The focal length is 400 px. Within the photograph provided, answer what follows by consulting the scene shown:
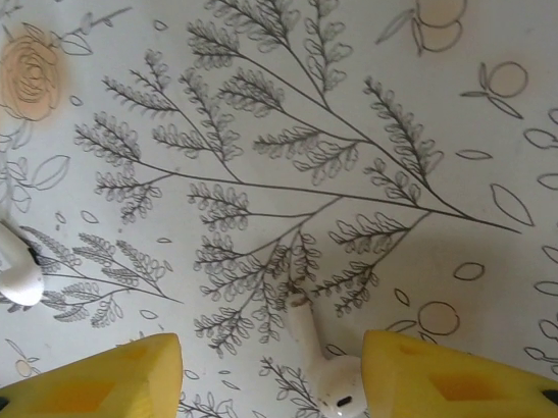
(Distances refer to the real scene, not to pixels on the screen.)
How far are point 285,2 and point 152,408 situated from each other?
0.297 ft

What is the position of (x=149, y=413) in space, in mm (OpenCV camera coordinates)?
(-24, 37, 72)

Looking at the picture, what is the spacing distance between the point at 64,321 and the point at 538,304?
0.148 meters

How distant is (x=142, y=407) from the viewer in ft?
0.224

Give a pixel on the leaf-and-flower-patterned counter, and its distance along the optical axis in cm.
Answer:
(366,109), 9.1 cm

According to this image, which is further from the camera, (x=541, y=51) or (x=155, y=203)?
(x=155, y=203)

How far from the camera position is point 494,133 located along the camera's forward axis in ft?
0.273

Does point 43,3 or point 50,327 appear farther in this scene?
point 50,327

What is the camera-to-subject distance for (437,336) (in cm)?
9.7

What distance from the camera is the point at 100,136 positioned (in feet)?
0.390

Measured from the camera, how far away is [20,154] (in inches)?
5.22

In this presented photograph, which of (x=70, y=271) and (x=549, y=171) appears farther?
(x=70, y=271)

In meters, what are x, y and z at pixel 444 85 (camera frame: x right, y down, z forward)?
(0.035, -0.026, 0.084)

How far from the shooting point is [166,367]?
0.083 m

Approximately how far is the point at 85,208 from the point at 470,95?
11.5 centimetres

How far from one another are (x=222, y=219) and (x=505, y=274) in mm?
70

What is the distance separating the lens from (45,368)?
15.4 centimetres

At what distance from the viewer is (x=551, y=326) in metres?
0.088
